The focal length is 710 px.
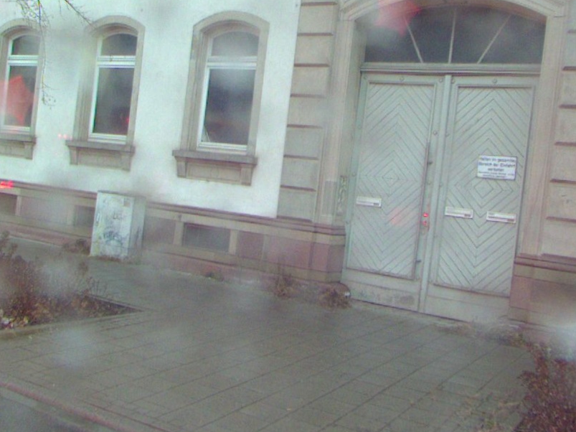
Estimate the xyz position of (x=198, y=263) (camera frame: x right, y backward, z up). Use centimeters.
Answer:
(-140, -1087, -71)

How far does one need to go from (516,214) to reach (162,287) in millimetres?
4841

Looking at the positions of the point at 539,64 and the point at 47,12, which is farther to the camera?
the point at 47,12

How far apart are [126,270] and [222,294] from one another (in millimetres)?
1805

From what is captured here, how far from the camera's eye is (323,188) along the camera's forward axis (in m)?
9.97

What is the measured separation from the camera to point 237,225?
10565 mm

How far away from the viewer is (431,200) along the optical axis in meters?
9.73

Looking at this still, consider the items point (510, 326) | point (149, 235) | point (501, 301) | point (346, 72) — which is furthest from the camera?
point (149, 235)

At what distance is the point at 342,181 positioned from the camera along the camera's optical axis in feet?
33.0

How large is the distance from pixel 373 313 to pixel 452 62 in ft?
11.4

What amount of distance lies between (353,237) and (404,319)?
1578 mm

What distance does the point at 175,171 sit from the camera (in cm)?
1124

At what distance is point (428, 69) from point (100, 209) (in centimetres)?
556

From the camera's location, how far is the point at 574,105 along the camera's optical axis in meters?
8.41

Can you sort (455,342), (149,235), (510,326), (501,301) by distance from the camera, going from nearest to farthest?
(455,342) < (510,326) < (501,301) < (149,235)

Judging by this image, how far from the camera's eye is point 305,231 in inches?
394

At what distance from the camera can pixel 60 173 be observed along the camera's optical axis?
1248 cm

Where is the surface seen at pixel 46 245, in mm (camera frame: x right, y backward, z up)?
(-4251, -12233, -501)

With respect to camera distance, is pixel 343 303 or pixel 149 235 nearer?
pixel 343 303

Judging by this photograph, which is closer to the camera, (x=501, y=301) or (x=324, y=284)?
(x=501, y=301)

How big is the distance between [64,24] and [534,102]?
815 cm

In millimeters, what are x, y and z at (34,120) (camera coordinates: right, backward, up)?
(-4703, -12825, 1691)

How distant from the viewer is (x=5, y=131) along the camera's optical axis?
1348cm
